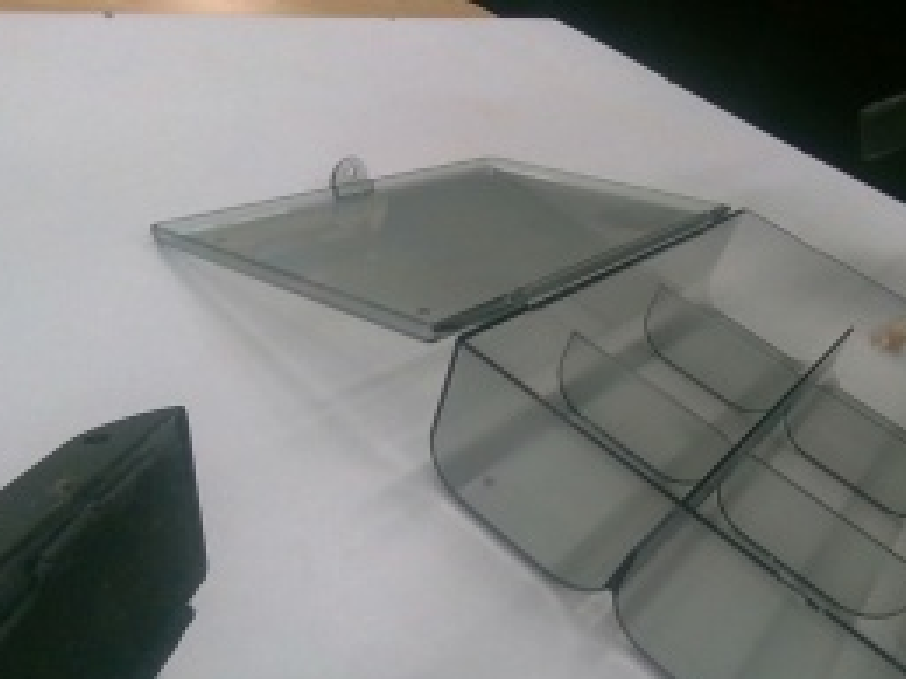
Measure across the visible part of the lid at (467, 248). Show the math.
Physical span: about 15.7 cm
Edges: (173, 248), (655, 248)
Apparent span = 655 - 173 = 482 px
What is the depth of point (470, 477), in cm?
19.5
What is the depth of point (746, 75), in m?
0.751
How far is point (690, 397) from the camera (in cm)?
27.0
